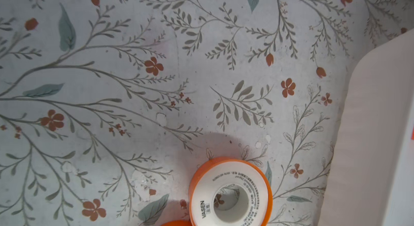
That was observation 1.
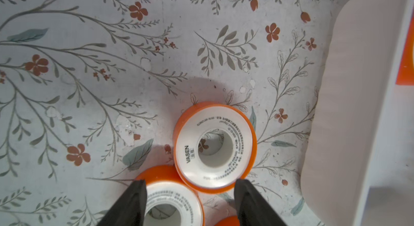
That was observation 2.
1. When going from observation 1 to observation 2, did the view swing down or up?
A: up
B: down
B
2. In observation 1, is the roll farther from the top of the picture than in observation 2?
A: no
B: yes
B
